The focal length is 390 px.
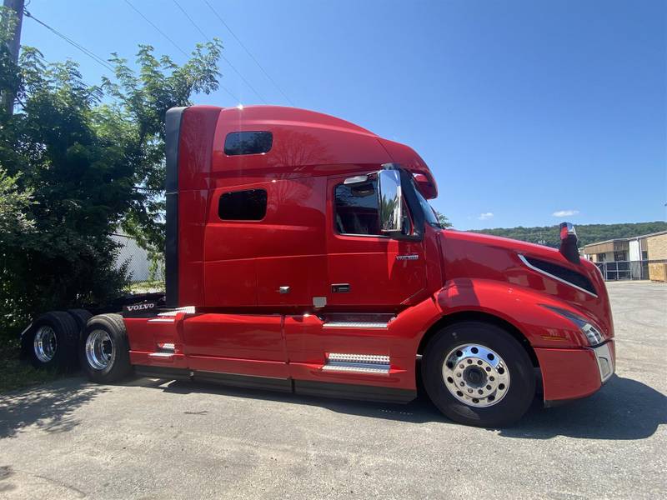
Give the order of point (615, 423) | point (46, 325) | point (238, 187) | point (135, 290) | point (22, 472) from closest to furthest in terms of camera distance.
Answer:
1. point (22, 472)
2. point (615, 423)
3. point (238, 187)
4. point (46, 325)
5. point (135, 290)

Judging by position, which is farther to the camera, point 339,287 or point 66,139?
point 66,139

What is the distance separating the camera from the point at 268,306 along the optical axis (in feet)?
15.4

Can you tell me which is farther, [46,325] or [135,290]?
[135,290]

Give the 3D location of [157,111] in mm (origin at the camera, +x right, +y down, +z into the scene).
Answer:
(-3581, -2819, 7949)

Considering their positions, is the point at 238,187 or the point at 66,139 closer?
the point at 238,187

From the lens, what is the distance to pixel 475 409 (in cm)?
367

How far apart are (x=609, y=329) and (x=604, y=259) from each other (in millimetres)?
59796

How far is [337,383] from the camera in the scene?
13.7 ft

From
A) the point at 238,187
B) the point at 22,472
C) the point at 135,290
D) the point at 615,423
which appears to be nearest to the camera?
the point at 22,472

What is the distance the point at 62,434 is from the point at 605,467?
15.3 feet

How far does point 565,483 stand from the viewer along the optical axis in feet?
8.81

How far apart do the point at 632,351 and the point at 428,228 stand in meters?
5.20

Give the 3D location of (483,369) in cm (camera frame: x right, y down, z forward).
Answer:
(140, 112, 365)

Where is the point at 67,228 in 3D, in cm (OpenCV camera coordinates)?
(-455, -36, 668)

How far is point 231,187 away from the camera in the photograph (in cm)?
483

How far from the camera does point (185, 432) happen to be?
370 centimetres

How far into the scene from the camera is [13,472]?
3047mm

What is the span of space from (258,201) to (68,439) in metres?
3.01

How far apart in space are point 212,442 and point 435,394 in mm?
2126

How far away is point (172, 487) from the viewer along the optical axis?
9.04 ft

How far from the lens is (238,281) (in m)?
4.77

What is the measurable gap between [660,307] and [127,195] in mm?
15494
